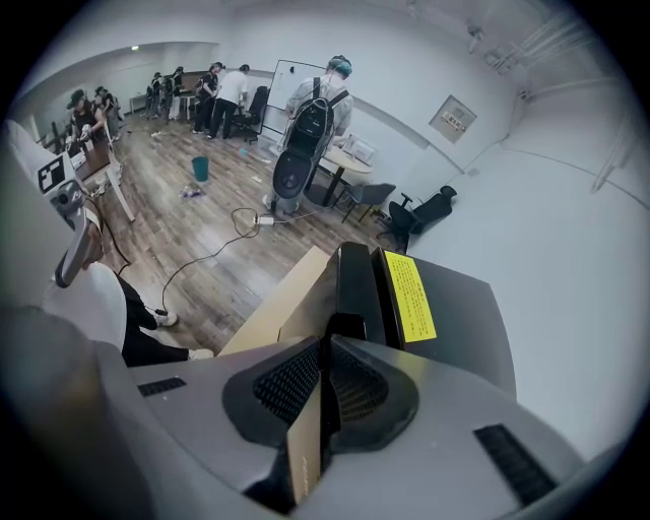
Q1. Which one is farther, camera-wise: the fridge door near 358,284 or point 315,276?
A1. Looks like point 315,276.

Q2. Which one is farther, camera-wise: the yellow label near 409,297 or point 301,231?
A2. Looks like point 301,231.

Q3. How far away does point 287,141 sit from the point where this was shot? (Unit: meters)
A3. Around 1.045 m.

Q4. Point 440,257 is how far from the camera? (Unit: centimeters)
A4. Its depth is about 145.8 cm.

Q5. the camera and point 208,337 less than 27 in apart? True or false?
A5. false

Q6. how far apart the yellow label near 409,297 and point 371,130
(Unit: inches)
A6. The distance is about 110.0 in.

